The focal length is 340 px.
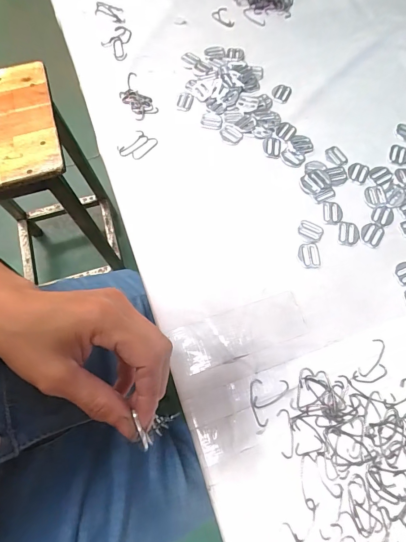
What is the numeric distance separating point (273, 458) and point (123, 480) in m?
0.178

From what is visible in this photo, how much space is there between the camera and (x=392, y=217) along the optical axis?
1.248 feet

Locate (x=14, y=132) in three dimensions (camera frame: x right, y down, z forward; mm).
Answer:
(-356, -260, 632)

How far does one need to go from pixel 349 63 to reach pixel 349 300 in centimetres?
35.6

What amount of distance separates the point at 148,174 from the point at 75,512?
36.4cm

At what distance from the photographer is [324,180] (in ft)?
1.306

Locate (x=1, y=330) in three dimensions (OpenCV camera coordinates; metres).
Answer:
(-0.117, 0.035, 0.195)

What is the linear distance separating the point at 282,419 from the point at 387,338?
0.430 ft

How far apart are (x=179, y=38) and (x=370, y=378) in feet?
1.664

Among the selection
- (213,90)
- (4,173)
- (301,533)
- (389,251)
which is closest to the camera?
(301,533)

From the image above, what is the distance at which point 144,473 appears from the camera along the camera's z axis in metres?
0.386

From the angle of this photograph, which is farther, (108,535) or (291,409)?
(108,535)

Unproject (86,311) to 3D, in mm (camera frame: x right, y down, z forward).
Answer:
(-65, 23, 189)

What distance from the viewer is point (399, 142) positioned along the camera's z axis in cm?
42.3

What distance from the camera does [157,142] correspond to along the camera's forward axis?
41.6 centimetres

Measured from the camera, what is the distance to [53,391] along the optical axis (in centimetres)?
18.9

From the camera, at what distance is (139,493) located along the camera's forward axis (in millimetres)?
373

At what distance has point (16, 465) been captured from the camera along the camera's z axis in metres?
0.264

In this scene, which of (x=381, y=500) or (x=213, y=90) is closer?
(x=381, y=500)

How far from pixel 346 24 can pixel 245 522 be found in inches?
25.60

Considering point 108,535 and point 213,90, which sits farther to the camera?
point 213,90

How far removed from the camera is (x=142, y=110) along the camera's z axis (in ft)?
1.417

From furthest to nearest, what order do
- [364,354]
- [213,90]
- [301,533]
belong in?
[213,90], [364,354], [301,533]
